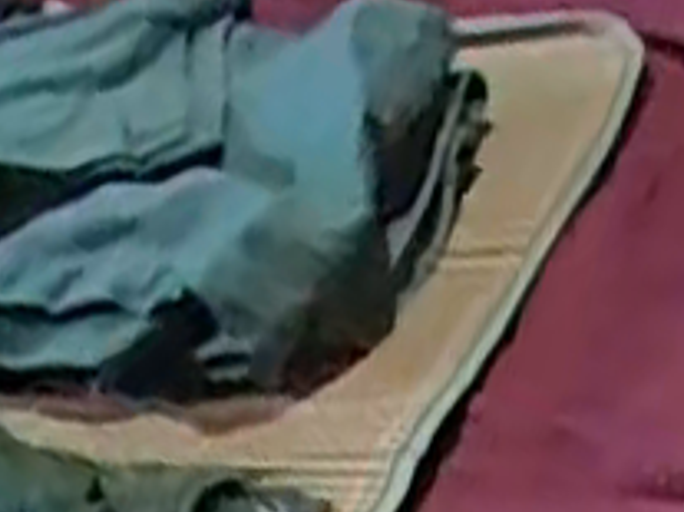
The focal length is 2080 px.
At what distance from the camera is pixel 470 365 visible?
0.764 metres

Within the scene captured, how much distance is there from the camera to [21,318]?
82.3 centimetres

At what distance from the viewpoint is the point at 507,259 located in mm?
854

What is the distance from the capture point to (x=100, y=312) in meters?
0.805

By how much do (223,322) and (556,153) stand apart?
22.4cm

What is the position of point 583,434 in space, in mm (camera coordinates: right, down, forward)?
(84, 62, 744)

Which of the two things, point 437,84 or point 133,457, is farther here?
point 437,84

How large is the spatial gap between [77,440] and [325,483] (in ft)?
0.373

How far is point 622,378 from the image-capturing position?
764 mm

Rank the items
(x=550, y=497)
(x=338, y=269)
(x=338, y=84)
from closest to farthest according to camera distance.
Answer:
(x=550, y=497)
(x=338, y=269)
(x=338, y=84)

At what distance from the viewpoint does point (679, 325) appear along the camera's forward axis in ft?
2.617

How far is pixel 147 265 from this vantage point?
79.2 centimetres

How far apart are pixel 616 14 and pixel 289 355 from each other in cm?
33.8

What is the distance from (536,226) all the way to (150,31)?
207mm

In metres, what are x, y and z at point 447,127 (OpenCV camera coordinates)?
(0.046, -0.057, 0.926)

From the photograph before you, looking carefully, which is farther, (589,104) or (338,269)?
(589,104)

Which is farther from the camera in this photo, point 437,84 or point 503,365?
point 437,84

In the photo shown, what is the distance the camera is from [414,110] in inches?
35.25

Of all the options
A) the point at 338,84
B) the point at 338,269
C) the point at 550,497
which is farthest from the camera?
the point at 338,84

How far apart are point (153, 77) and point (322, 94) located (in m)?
0.080

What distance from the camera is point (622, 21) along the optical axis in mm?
1029

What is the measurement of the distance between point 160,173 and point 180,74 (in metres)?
0.109

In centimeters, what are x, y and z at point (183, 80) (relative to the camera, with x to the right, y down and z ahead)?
(-7.1, -7.9, 93.2)
